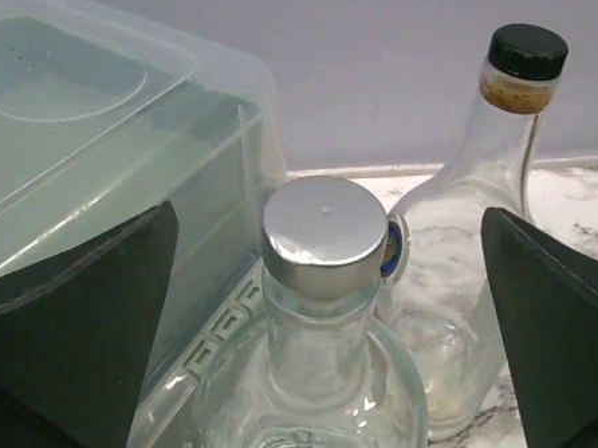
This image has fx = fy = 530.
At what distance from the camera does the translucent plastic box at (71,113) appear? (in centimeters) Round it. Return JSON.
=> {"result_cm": 21}
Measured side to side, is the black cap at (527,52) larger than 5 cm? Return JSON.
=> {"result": false}
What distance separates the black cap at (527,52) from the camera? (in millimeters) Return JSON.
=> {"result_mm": 188}
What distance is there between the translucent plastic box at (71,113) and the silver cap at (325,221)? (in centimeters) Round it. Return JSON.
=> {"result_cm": 13}
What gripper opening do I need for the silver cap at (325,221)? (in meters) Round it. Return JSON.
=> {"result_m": 0.03}
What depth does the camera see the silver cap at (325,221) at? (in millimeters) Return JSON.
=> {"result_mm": 135}
